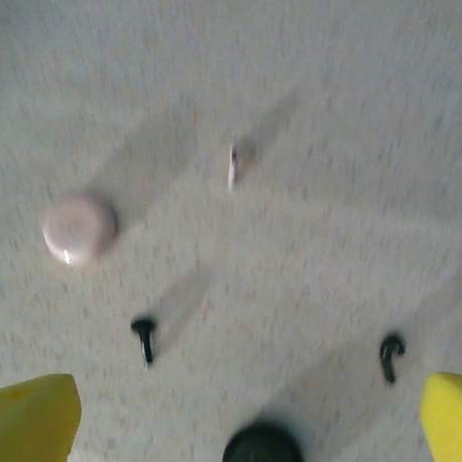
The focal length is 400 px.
Is 20 centimetres more than the distance from the fingertips to the black round disc? Write 1 for yes and 0 for no.

1

